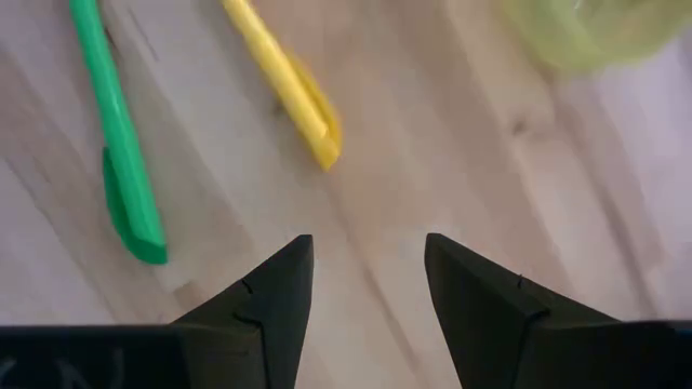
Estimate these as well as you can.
How much more must the gripper move forward for its fingers to be level with the green marker at pixel 114,152?
[a] 0.4 inches
[b] 1.8 inches
[c] 0.8 inches
b
How much more must the gripper move forward for its fingers to be level with the yellow marker at pixel 287,80?
[a] 1.3 inches
[b] 2.4 inches
b
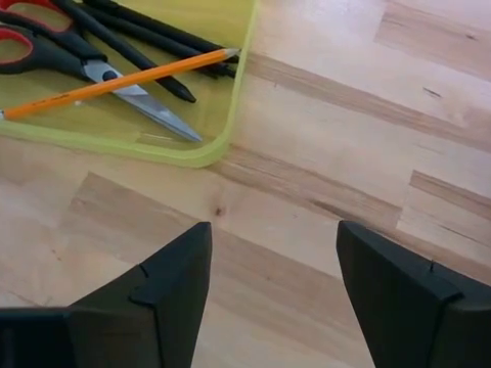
How much more must the gripper move forward for its fingers to be level with the orange pencil at pixel 108,84?
[a] 5.5 inches
[b] 9.6 inches
[c] 3.2 inches
a
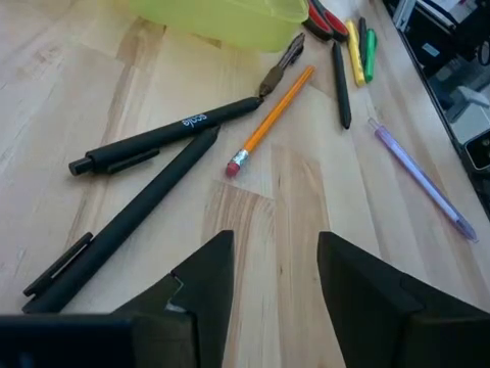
How much more must the gripper move forward for its fingers to be level with the orange pencil at pixel 268,121?
[a] 14.1 inches
[b] 8.9 inches
[c] 5.6 inches
[d] 22.4 inches
c
